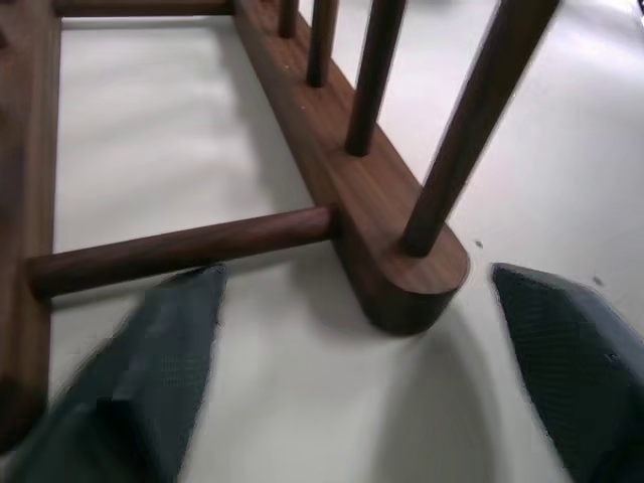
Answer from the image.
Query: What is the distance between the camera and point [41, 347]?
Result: 8.6 cm.
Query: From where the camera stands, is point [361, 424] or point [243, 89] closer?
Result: Point [361, 424].
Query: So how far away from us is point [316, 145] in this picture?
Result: 11.9 cm.
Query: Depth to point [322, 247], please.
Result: 12.0 cm.
